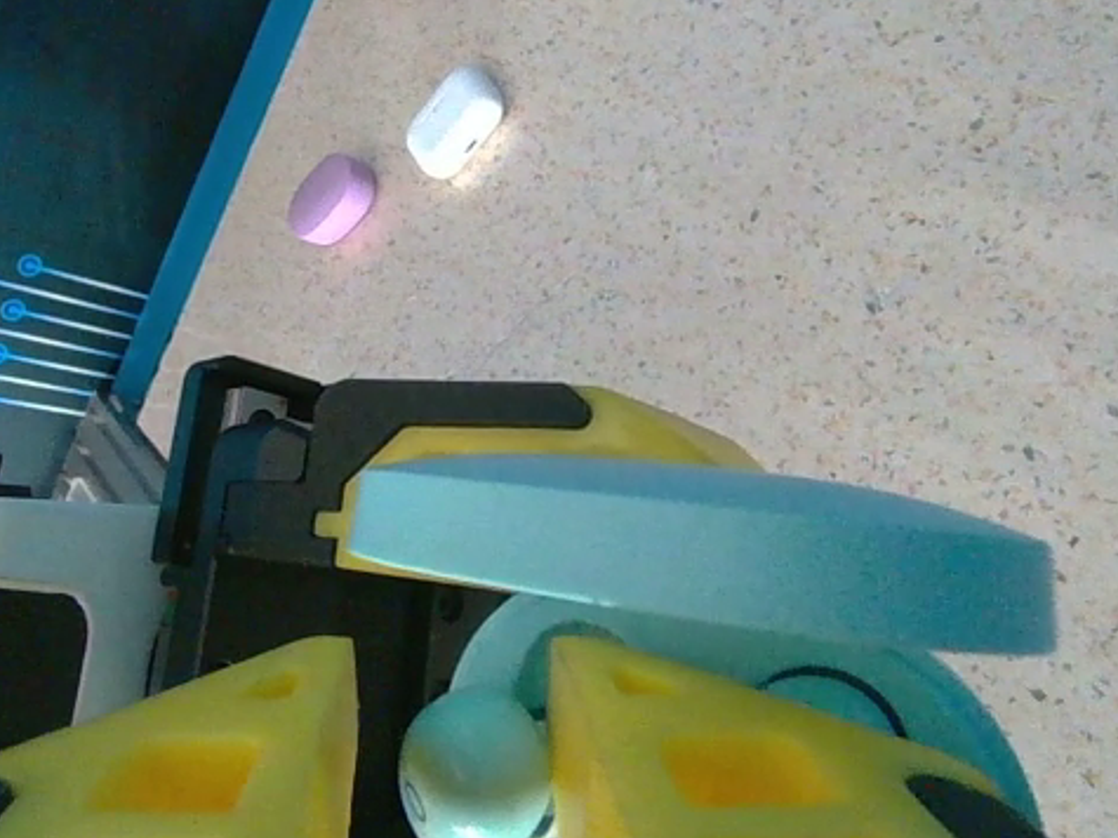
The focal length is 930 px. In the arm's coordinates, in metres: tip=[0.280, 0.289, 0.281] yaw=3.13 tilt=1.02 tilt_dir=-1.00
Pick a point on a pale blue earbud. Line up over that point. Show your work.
Pale blue earbud: at (474, 761)
Where the gripper would land: (471, 683)
Error right in the image ≈ 0.002 m
Error up in the image ≈ -0.007 m
Image right, in the arm's axes = (cos(yaw), sin(yaw)) = (cos(3.13), sin(3.13)) = (-1.000, 0.012)
Image up, in the arm's axes = (-sin(yaw), cos(yaw)) = (-0.012, -1.000)
Move = error right · image right + error up · image up = 0.002 · (-1.000, 0.012) + (-0.007) · (-0.012, -1.000) = (-0.002, 0.007) m
Goal = tip + move = (0.280, 0.289) + (-0.002, 0.007) = (0.278, 0.296) m
Distance to move = √((-0.002)² + 0.007²) = 0.007 m
Lined up to begin with (within 0.02 m)? 0.007 < 0.02, so yes
